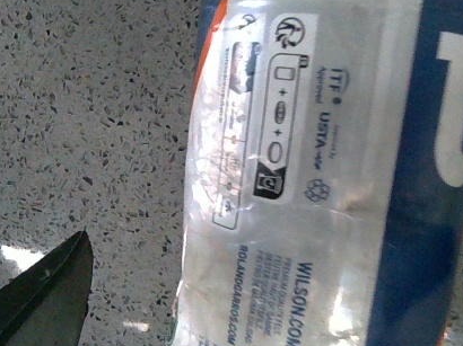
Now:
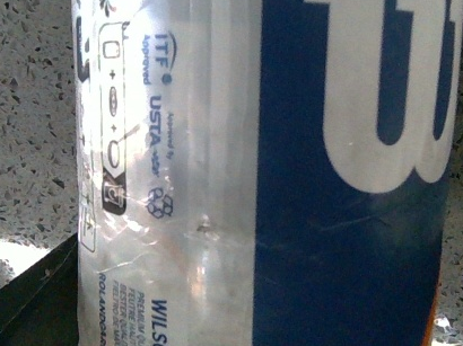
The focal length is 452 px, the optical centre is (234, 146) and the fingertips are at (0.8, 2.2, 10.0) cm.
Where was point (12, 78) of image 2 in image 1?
[51, 92]
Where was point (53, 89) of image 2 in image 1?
[85, 102]
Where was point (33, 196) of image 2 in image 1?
[65, 191]
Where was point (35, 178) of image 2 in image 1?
[68, 176]
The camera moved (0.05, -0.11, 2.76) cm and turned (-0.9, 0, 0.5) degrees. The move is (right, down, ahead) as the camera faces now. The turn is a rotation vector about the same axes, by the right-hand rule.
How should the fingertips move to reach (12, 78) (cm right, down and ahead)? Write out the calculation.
In image 1: (51, 92)
Lens distortion: small
Without the rotation = (51, 92) rotated by (0.9, 0, -0.5) degrees = (50, 86)
Shift in x = 50 - 12 = 38 px
Pixels from centre = 50 - 234 = -184 px
Depth = (focal length * move right - pixels from centre * move ahead) / shift = (452 * 0.05 - (-184) * 2.76) / 38 = (22.6 - (-507.84)) / 38 = 530.44 / 38 = 14.0 cm
Right of the camera = (x - centre x) * depth / focal length = (12 - 234) * 14.0 / 452 = -6.9 cm
Down from the camera = (y - centre y) * depth / focal length = (78 - 146) * 14.0 / 452 = -2.1 cm
From the fingertips = (right, down, depth) - fingertips = (-6.9, -2.1, 14.0) - (0.8, 2.2, 10.0) = (-7.7, -4.3, 4.0) cm
Between the fingers? no
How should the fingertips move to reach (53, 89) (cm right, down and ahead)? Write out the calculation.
In image 1: (85, 102)
Lens distortion: small
Without the rotation = (85, 102) rotated by (0.9, 0, -0.5) degrees = (84, 96)
Shift in x = 84 - 53 = 31 px
Pixels from centre = 84 - 234 = -150 px
Depth = (focal length * move right - pixels from centre * move ahead) / shift = (452 * 0.05 - (-150) * 2.76) / 31 = (22.6 - (-414)) / 31 = 436.6 / 31 = 14.1 cm
Right of the camera = (x - centre x) * depth / focal length = (53 - 234) * 14.1 / 452 = -5.6 cm
Down from the camera = (y - centre y) * depth / focal length = (89 - 146) * 14.1 / 452 = -1.8 cm
From the fingertips = (right, down, depth) - fingertips = (-5.6, -1.8, 14.1) - (0.8, 2.2, 10.0) = (-6.4, -4.0, 4.1) cm
Between the fingers? no
